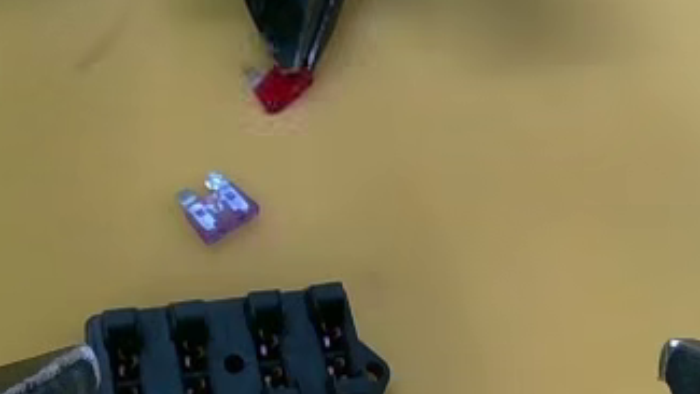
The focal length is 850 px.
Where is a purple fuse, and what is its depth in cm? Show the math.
Position in the image: (225, 209)
Opposite edges: (189, 222), (240, 190)
Span in the image = sqrt((240 - 189)^2 + (222 - 190)^2) = 60 px
Actual span ≈ 1.8 cm
Distance from the camera = focal length * actual span / span in the image = 850 * 1.8 / 60 = 25.5 cm
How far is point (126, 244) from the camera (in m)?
0.23
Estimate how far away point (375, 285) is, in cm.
23.8
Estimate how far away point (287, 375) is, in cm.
19.3
